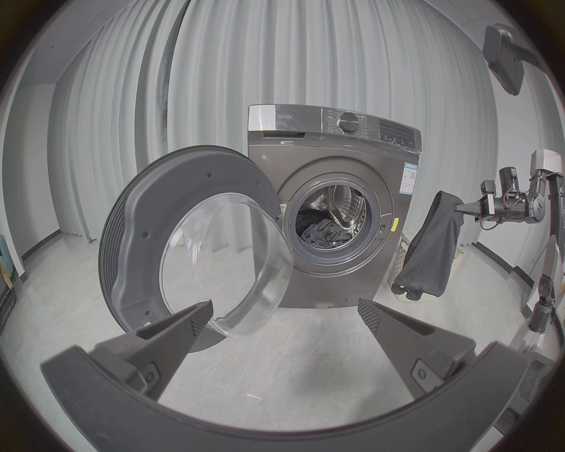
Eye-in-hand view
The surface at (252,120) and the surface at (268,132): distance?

They're about 2.3 inches apart.

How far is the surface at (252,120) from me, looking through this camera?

I'd estimate 15.2 inches.

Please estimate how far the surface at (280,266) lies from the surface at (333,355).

That's roughly 19.0 inches.

